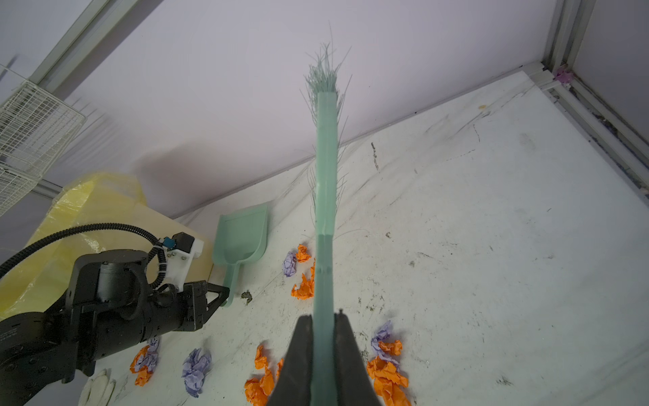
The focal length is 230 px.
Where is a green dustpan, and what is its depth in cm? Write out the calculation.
Position in the image: (242, 230)
Edges: (230, 304), (245, 208)
Span in the image = √((245 − 230)² + (304 − 208)²) = 97 px
Physical span ≈ 21.4 cm
Distance = focal length × physical span / span in the image = 230 × 21.4 / 97 = 50.7 cm
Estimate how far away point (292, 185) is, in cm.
54.7
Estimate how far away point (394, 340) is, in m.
0.31
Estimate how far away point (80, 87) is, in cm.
42.8
